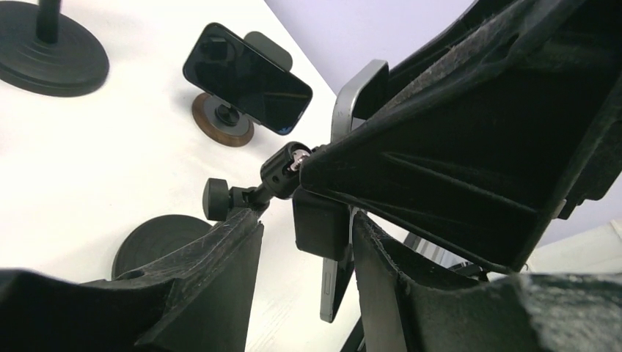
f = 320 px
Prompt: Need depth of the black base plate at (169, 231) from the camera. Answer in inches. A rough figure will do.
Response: The camera is 12 inches from the black base plate at (169, 231).

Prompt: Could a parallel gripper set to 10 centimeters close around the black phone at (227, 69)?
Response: Yes

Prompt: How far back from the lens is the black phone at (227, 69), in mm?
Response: I'd estimate 374 millimeters.

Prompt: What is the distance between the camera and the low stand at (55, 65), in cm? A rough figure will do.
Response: Roughly 31 centimeters.

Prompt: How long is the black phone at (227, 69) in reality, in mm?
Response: I'd guess 148 millimeters.

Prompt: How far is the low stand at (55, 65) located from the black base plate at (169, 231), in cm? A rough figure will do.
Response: My estimate is 20 centimeters.

